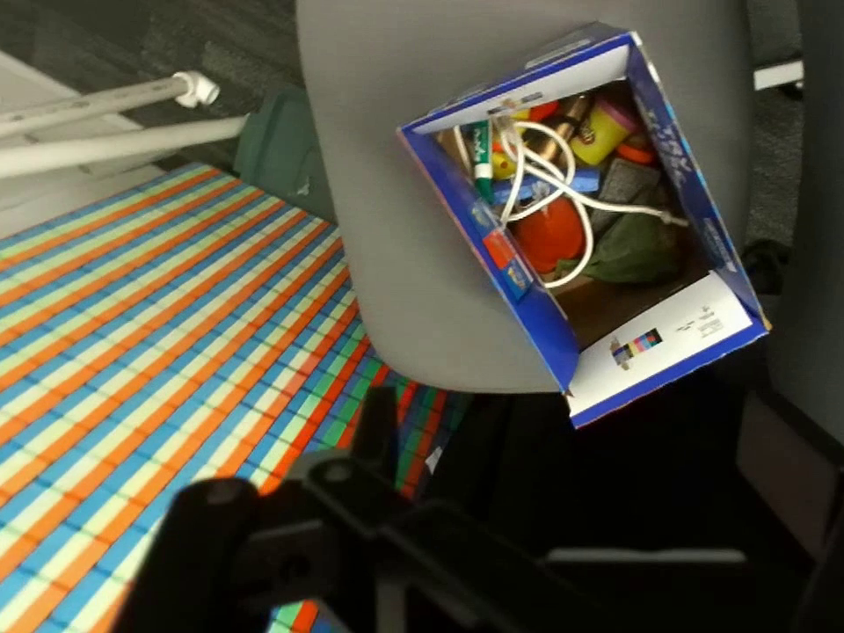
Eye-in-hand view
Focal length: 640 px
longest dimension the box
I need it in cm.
26.2 centimeters
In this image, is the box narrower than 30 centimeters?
yes
